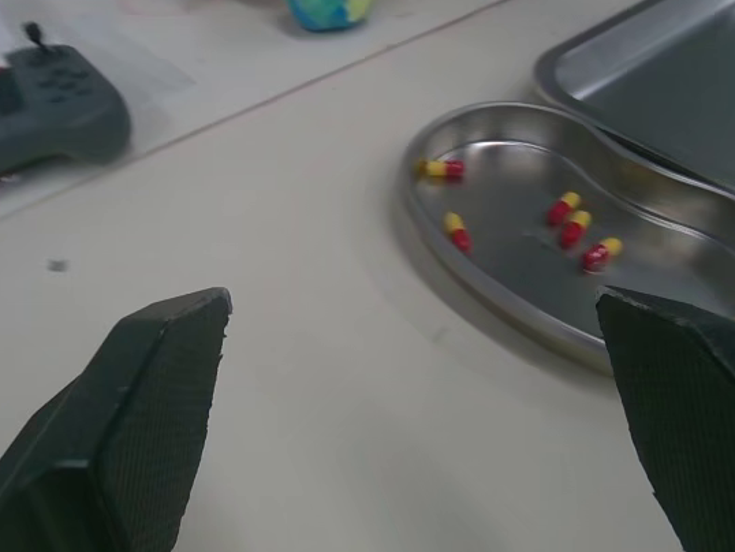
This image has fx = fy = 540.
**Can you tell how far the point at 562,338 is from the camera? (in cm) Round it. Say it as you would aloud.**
nineteen centimetres

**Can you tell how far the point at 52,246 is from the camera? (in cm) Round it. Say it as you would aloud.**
twenty-five centimetres

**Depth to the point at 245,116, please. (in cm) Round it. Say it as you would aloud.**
thirty-two centimetres

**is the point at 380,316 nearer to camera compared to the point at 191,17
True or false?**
true

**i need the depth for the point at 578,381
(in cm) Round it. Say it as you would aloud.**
nineteen centimetres

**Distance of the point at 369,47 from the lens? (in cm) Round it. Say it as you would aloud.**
thirty-seven centimetres

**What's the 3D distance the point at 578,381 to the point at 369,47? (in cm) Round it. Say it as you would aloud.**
twenty-seven centimetres

